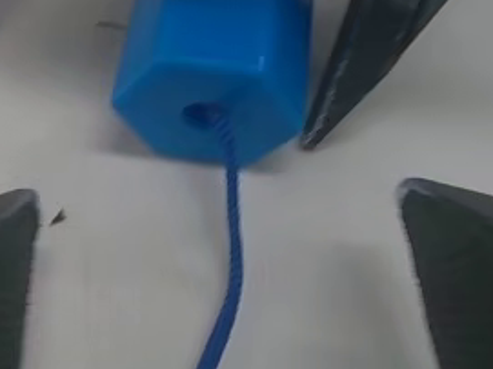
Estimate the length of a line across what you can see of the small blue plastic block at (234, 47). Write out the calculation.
Actual size ≈ 3.1 cm
Edges: (127, 35), (308, 56)
Apparent size = sqrt((308 - 127)^2 + (56 - 35)^2) = 182 px
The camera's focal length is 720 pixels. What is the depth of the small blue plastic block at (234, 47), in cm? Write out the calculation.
Distance = focal length * actual size / apparent size = 720 * 3.1 / 182 = 12.3 cm
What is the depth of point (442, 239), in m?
0.087
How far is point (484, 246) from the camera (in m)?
0.075
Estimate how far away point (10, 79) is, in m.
0.144
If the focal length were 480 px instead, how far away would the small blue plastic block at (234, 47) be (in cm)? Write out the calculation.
Distance = focal length * actual size / apparent size = 480 * 3.1 / 182 = 8.2 cm
